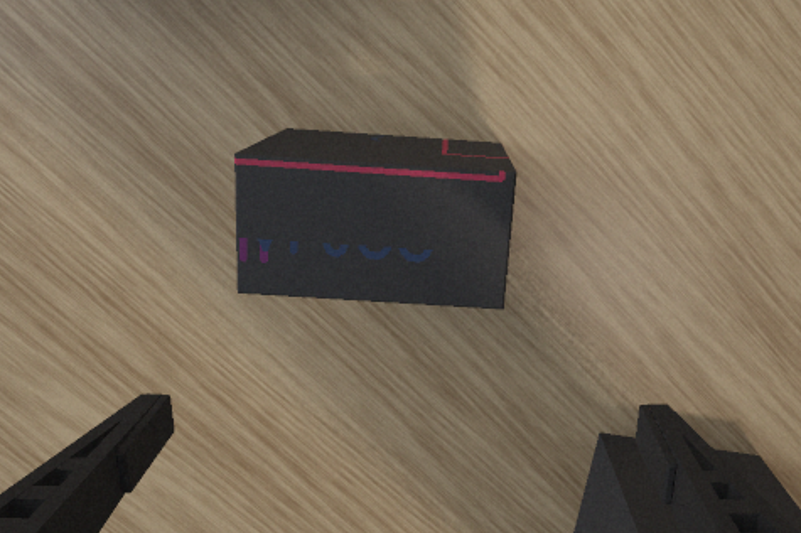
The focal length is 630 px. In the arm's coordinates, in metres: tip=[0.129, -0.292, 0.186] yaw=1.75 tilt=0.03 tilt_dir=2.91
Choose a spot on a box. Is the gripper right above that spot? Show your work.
Box: pixel (375, 218)
Spot straight below the gripper: (426, 246)
Offset right in the image ≈ -0.012 m
Offset up in the image ≈ 0.028 m
Image right, in the arm's axes = (cos(yaw), sin(yaw)) = (cos(1.75), sin(1.75)) = (-0.178, 0.984)
Image up, in the arm's axes = (-sin(yaw), cos(yaw)) = (-0.984, -0.178)
Move = offset right × image right + offset up × image up = -0.012 × (-0.178, 0.984) + 0.028 × (-0.984, -0.178) = (-0.025, -0.017) m
Goal = tip + move = (0.129, -0.292) + (-0.025, -0.017) = (0.104, -0.309) m
Distance to move = √((-0.025)² + (-0.017)²) = 0.030 m
Lined up (within 0.02 m)? 0.030 ≥ 0.02, so no
